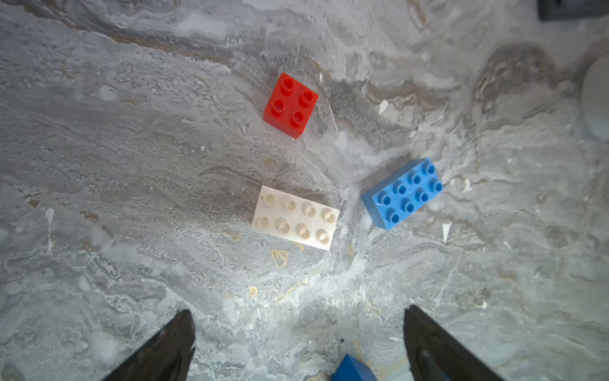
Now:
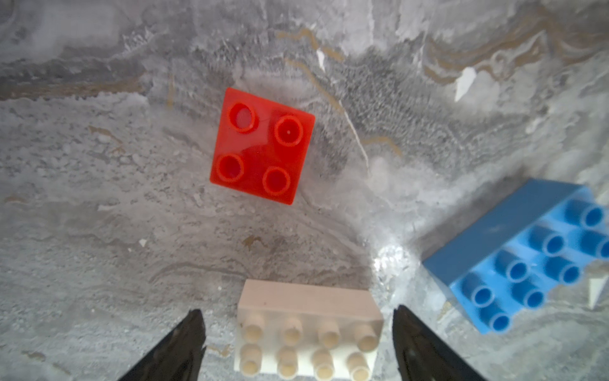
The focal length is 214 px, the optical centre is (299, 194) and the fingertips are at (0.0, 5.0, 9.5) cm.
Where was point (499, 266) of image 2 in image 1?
[394, 188]
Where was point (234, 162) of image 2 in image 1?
[281, 103]
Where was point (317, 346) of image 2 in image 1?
[303, 217]
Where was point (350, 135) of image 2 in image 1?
[330, 116]
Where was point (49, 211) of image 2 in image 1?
[148, 114]
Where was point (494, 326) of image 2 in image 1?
[392, 220]
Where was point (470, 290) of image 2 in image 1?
[381, 197]
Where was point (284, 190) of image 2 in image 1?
[301, 122]
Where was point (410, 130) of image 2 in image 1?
[358, 121]
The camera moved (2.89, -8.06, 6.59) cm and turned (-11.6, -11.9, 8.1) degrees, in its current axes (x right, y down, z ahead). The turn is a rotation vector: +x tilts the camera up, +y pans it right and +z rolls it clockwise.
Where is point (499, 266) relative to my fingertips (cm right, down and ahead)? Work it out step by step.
In image 1: (394, 188)
Lens distortion: small
With the camera's turn undone = (394, 188) rotated by (11.6, 11.9, -8.1) degrees = (453, 121)
Shift in y = 121 - 266 = -145 px
Pixels from centre = 121 - 194 = -73 px
Depth = (focal length · move down - pixels from centre · move ahead) / shift = (214 · (-8.06) - (-73) · 6.59) / (-145) = (-1724.84 - (-481.07)) / (-145) = -1243.77 / (-145) = 8.6 cm
Right of the camera ≈ 8.0 cm
Down from the camera ≈ 2.7 cm
Offset = (right, down, depth) - fingertips = (8.0, 2.7, 8.6) - (0.0, 5.0, 9.5) = (8.0, -2.3, -0.9) cm
If I closed now, would that point be between the fingertips? no
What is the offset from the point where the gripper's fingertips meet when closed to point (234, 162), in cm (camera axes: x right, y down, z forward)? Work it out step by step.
In image 1: (281, 103)
Lens distortion: small, but non-square pixels can throw off triangulation
Depth by eye ≈ 7.8 cm
Right of the camera = (x - centre x) · depth / focal length = (234 - 299) · 7.8 / 214 = -2.4 cm
Down from the camera = (y - centre y) · depth / focal length = (162 - 194) · 7.8 / 214 = -1.2 cm
Offset = (right, down, depth) - fingertips = (-2.4, -1.2, 7.8) - (0.0, 5.0, 9.5) = (-2.4, -6.2, -1.7) cm
If I closed now, would that point be between the fingertips? no
